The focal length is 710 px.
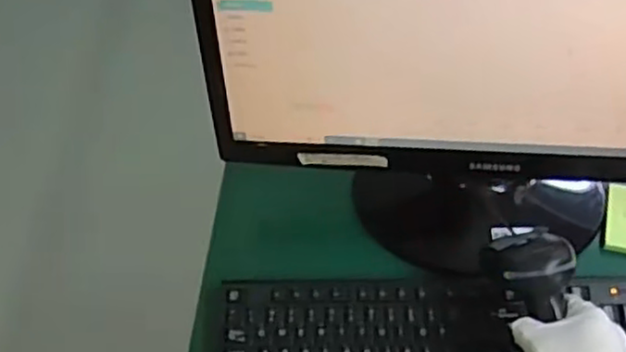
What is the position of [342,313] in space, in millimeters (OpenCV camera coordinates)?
(26, 123, 635)

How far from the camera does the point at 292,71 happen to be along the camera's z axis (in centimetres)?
57.1

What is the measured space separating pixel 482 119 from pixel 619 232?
7.59 inches

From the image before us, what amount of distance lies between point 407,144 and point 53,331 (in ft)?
3.752

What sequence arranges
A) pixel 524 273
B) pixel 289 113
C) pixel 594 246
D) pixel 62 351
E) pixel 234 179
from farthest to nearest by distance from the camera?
pixel 62 351, pixel 234 179, pixel 594 246, pixel 289 113, pixel 524 273

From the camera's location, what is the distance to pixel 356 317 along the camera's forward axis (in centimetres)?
63.3

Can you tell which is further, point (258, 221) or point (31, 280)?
point (31, 280)

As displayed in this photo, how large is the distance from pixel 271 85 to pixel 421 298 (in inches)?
9.11

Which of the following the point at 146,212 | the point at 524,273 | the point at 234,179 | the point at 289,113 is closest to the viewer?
the point at 524,273

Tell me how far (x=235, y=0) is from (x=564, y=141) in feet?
0.935

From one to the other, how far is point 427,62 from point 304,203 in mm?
215

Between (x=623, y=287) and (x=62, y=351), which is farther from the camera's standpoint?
(x=62, y=351)

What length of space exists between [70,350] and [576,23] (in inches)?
50.55

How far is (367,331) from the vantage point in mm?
627

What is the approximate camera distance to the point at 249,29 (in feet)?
1.806

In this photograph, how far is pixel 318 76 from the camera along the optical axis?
1.875ft

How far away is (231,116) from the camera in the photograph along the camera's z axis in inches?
23.89

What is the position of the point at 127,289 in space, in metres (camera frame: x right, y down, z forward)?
(-0.408, 0.250, 1.585)

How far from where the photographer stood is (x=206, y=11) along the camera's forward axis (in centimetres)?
54.9

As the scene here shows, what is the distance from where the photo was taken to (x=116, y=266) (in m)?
1.599

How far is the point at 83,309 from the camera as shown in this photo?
5.056 ft

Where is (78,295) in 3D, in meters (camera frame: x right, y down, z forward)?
(-0.502, 0.256, 1.547)
